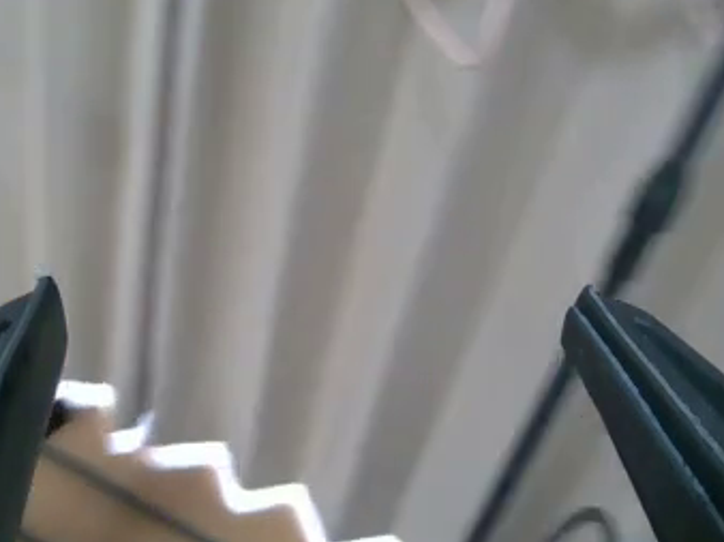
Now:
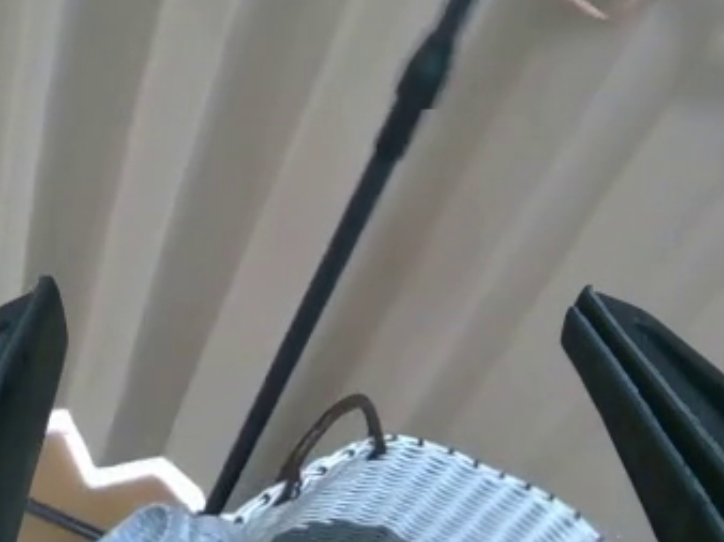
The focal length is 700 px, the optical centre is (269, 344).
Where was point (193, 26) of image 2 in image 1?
[420, 143]
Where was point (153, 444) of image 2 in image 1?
[381, 523]
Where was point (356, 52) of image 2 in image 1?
[585, 154]
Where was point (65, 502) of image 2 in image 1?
out of view
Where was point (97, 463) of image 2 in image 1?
[328, 539]
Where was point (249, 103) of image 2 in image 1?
[475, 208]
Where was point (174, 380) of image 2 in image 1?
[402, 463]
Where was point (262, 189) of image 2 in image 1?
[489, 286]
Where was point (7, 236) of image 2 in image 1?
[251, 331]
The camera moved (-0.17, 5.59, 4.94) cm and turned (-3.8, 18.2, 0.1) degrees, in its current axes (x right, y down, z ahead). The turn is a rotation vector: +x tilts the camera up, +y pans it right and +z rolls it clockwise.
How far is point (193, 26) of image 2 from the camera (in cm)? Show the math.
In image 1: (420, 143)
Lens distortion: small
Without the rotation = (420, 143) rotated by (3.8, -18.2, -0.1) degrees = (195, 95)
Shift in y = 95 - 26 = 69 px
Pixels from centre = 95 - 344 = -249 px
Depth = (focal length * move down - pixels from centre * move ahead) / shift = (700 * 5.59 - (-249) * 4.94) / 69 = (3913 - (-1230.06)) / 69 = 5143.06 / 69 = 74.5 cm
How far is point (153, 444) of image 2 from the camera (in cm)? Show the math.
In image 1: (381, 523)
Lens distortion: small
Without the rotation = (381, 523) rotated by (3.8, -18.2, -0.1) degrees = (157, 474)
Shift in y = 474 - 444 = 30 px
Pixels from centre = 474 - 344 = 130 px
Depth = (focal length * move down - pixels from centre * move ahead) / shift = (700 * 5.59 - 130 * 4.94) / 30 = (3913 - 642.2) / 30 = 3270.8 / 30 = 109.0 cm
